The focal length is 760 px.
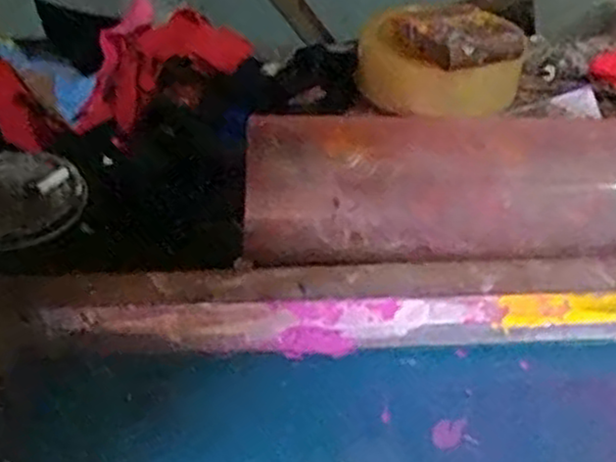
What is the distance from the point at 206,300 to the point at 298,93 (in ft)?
1.09

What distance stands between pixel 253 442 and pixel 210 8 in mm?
721

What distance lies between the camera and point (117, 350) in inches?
17.17

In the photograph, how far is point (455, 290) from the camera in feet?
1.44

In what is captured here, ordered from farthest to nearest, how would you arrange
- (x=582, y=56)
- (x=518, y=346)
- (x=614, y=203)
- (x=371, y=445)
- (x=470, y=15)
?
(x=582, y=56), (x=470, y=15), (x=614, y=203), (x=518, y=346), (x=371, y=445)

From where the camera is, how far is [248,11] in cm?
102.0

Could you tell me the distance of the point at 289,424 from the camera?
40.9 centimetres

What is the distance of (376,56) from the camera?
695 millimetres

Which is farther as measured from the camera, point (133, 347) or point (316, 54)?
point (316, 54)

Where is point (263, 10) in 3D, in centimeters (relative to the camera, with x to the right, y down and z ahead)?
(-6.0, -29.9, 103.5)

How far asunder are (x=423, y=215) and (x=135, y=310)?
0.18 meters

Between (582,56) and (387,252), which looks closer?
(387,252)

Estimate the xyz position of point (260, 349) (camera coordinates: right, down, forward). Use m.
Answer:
(-0.027, 0.069, 0.445)

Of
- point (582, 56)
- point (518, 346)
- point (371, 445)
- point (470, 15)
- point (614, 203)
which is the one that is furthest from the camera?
point (582, 56)

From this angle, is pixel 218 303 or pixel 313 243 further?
pixel 313 243

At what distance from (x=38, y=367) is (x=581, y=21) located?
38.81 inches

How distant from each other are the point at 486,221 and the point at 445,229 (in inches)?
1.20

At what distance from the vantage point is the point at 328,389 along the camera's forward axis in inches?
16.96

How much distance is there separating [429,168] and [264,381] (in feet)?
0.55

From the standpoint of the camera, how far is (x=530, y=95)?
71.6 cm

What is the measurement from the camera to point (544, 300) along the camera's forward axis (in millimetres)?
445

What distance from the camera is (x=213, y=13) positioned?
1.00 metres

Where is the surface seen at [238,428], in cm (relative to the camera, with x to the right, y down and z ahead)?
(-3.8, 10.7, 41.1)
